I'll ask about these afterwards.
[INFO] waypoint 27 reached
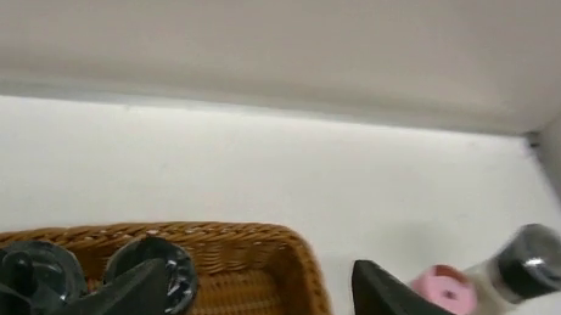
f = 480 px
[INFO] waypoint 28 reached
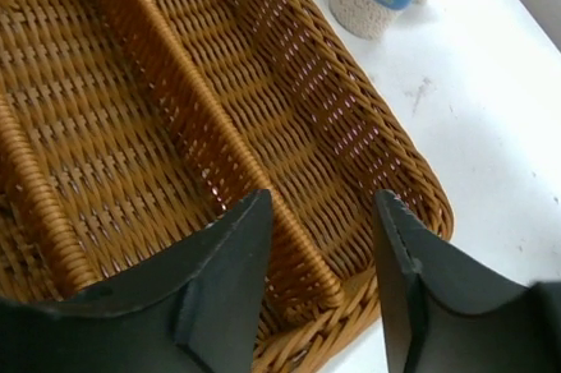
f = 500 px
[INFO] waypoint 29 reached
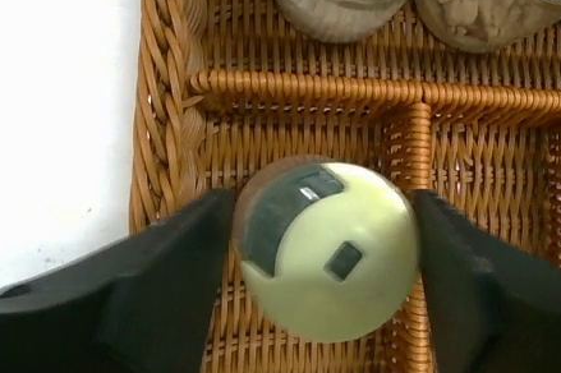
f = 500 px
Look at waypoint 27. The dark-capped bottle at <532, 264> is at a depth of 15.4 inches.
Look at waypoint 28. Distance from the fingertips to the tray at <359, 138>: 6.5 inches.
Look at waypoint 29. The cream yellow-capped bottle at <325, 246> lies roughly 1.0 inches from the fingertips.
